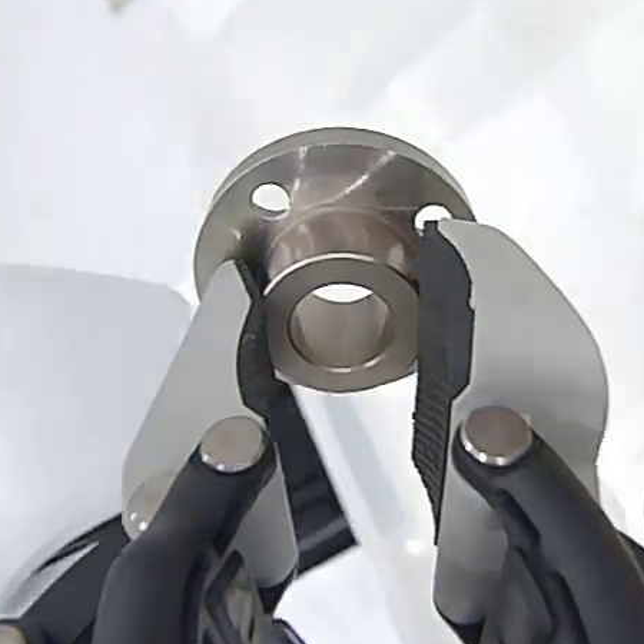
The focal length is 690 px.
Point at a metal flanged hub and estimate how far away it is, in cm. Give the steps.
Location: (318, 212)
Endpoints: (211, 208), (416, 289)
Size in pixels = sqrt((416 - 211)**2 + (289 - 208)**2) = 220 px
True size ~ 3.9 cm
Depth = focal length * true size / size in pixels = 690 * 3.9 / 220 = 12.2 cm
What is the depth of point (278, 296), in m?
0.121
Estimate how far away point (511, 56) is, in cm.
30.6
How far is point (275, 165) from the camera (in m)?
0.119
